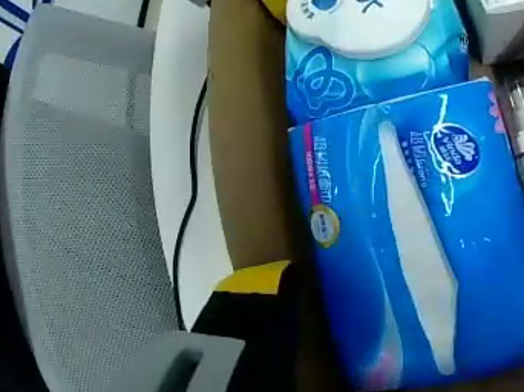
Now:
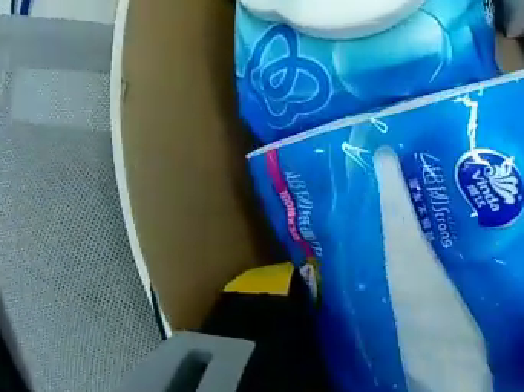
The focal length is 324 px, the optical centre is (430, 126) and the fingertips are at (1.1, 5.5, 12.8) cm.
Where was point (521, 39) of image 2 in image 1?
[494, 65]
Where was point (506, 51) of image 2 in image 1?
[478, 72]
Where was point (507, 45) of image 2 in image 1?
[481, 68]
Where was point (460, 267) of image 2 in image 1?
[435, 202]
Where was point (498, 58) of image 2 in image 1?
[470, 76]
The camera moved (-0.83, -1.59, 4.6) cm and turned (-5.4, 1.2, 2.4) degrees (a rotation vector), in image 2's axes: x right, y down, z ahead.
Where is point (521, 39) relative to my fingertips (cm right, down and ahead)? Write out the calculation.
In image 1: (494, 65)
Lens distortion: small
Without the rotation = (494, 65) rotated by (5.4, -1.2, -2.4) degrees = (485, 30)
Shift in x = 485 - 521 = -36 px
Pixels from centre = 485 - 430 = 55 px
Depth = (focal length * move right - pixels from centre * move ahead) / shift = (324 * (-0.83) - 55 * 4.6) / (-36) = (-268.92 - 253) / (-36) = -521.92 / (-36) = 14.5 cm
Right of the camera: about 4.3 cm
Down from the camera: about -4.2 cm
From the fingertips = (right, down, depth) - fingertips = (4.3, -4.2, 14.5) - (1.1, 5.5, 12.8) = (3.2, -9.7, 1.7) cm
Between the fingers? no
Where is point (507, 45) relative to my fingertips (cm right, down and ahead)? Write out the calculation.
In image 1: (481, 68)
Lens distortion: small
Without the rotation = (481, 68) rotated by (5.4, -1.2, -2.4) degrees = (472, 34)
Shift in x = 472 - 507 = -35 px
Pixels from centre = 472 - 430 = 42 px
Depth = (focal length * move right - pixels from centre * move ahead) / shift = (324 * (-0.83) - 42 * 4.6) / (-35) = (-268.92 - 193.2) / (-35) = -462.12 / (-35) = 13.2 cm
Right of the camera: about 3.3 cm
Down from the camera: about -3.5 cm
From the fingertips = (right, down, depth) - fingertips = (3.3, -3.5, 13.2) - (1.1, 5.5, 12.8) = (2.2, -9.0, 0.4) cm
Between the fingers? no
